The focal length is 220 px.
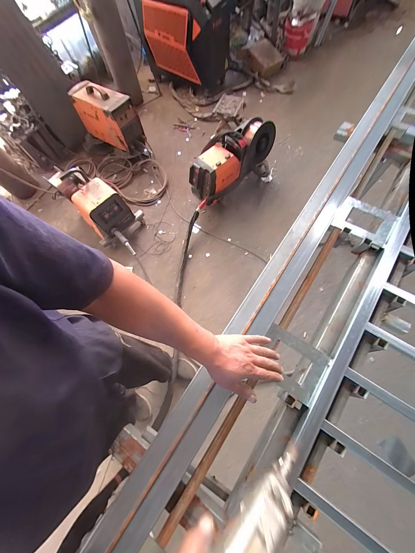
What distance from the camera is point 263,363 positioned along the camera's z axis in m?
0.441

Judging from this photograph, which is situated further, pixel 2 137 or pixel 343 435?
pixel 2 137

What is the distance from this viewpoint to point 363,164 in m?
0.716

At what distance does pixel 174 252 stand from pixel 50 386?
1422mm

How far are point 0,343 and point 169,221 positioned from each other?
1698mm

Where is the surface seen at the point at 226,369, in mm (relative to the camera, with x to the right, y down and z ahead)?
(35, 176, 411)

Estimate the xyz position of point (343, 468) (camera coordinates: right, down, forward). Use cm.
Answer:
(80.8, 114.2, 129.7)

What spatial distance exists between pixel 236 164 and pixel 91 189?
101.0 centimetres

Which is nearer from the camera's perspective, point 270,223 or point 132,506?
point 132,506

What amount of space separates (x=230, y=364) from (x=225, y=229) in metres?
1.444

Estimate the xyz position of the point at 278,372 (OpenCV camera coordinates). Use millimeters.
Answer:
(147, 199, 454)

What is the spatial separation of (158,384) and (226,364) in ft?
3.321

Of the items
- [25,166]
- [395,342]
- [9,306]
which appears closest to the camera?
[9,306]

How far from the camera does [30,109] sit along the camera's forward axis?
188.1cm

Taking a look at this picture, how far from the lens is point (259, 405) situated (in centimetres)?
114.6

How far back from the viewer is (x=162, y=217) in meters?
1.811

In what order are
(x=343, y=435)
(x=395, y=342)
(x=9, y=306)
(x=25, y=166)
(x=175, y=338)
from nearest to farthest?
(x=9, y=306), (x=175, y=338), (x=343, y=435), (x=395, y=342), (x=25, y=166)

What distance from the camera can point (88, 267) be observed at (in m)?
0.279

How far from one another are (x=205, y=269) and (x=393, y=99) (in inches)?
48.29

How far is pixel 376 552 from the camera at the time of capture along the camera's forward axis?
377mm

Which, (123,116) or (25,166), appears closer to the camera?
(123,116)

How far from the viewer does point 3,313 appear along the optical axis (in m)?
0.189

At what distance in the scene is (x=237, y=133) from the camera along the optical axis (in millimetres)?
1536
